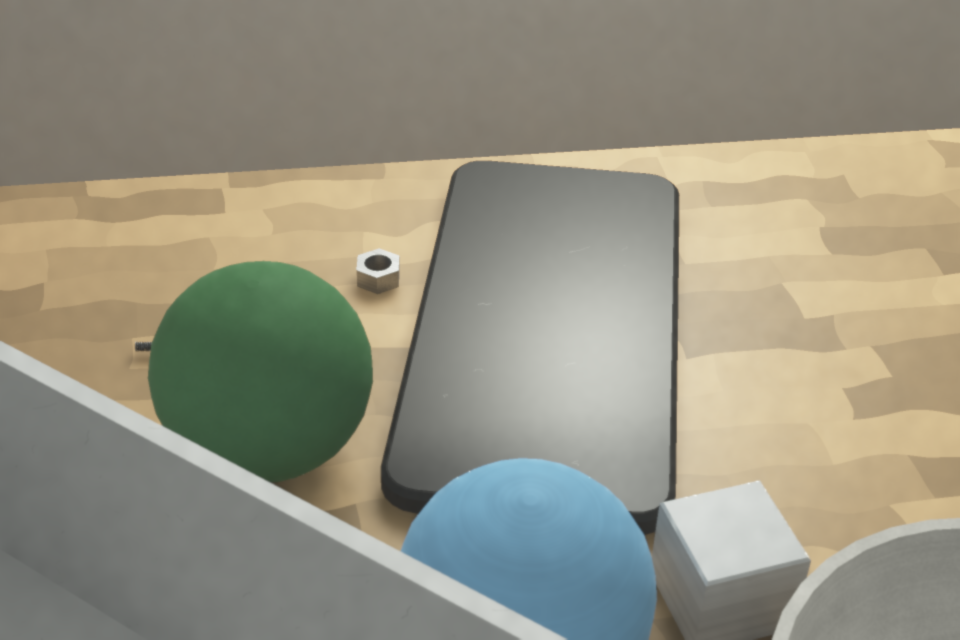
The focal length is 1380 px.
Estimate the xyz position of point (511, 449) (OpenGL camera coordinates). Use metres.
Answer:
(0.008, -0.034, -0.361)

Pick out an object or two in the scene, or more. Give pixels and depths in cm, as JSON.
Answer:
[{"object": "phone", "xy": [545, 335], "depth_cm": 39.7}, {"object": "ball", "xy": [262, 368], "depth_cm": 32.5}]

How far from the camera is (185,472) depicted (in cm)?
26.6

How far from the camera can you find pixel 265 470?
0.337 meters

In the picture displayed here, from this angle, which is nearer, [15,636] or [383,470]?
[15,636]

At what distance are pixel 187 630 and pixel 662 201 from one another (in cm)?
22.0

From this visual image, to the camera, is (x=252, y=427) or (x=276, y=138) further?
(x=276, y=138)

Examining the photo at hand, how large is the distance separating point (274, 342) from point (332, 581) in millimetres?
85

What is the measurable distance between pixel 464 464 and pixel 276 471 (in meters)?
0.049

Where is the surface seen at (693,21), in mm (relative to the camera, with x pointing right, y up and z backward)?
(121, 169, -780)

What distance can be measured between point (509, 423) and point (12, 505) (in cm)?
12.7

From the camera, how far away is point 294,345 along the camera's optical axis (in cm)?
32.8

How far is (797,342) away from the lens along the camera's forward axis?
0.410m

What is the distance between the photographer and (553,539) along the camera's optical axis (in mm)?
276

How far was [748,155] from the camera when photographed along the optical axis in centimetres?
48.9

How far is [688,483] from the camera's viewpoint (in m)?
0.364

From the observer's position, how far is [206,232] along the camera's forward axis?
0.447m

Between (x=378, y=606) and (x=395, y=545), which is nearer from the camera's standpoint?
(x=378, y=606)
